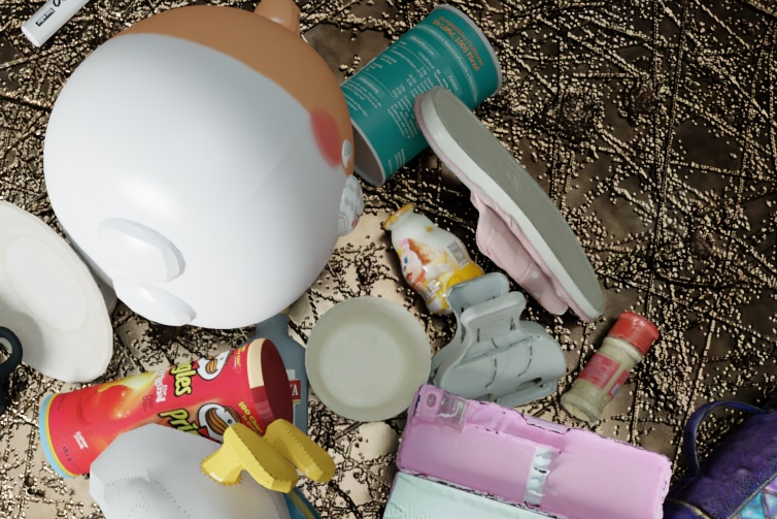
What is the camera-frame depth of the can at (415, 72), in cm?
89.2
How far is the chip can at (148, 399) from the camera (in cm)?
84.8
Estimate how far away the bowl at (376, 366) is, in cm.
88.9
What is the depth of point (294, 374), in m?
0.873
